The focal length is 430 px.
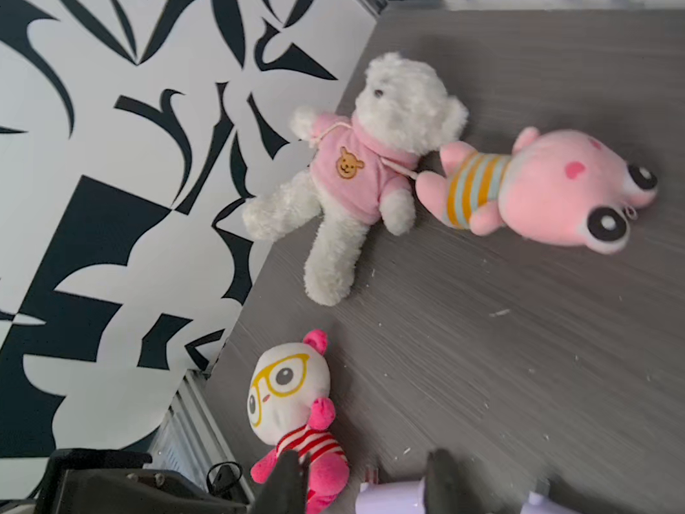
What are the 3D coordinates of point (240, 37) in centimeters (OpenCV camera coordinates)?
(-16.0, -32.4, 67.6)

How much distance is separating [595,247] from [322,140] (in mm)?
358

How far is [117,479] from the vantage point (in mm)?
245

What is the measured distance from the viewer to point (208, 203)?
754 mm

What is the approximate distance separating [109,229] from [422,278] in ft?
1.575

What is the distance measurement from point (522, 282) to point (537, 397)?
0.340 ft

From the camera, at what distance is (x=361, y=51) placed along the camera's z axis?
798mm

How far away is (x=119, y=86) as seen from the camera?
618 millimetres

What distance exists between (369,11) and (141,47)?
0.389 m

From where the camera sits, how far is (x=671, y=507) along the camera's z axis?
0.318 meters

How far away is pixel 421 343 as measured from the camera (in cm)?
50.9

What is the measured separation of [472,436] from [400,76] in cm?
38.2

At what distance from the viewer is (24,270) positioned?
645 millimetres

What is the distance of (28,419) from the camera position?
0.731 metres

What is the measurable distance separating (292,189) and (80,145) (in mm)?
302

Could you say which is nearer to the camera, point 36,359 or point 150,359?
point 36,359

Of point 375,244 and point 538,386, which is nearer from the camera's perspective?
point 538,386

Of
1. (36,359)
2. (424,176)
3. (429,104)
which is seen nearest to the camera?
(424,176)

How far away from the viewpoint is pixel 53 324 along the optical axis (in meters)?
0.696

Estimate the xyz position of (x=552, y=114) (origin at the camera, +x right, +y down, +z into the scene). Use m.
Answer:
(0.237, -0.149, 0.459)

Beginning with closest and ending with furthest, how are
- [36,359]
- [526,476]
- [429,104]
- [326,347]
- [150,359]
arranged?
[526,476] → [429,104] → [326,347] → [36,359] → [150,359]

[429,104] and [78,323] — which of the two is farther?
[78,323]

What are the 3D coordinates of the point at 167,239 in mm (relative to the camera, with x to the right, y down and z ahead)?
(-285, -30, 740)
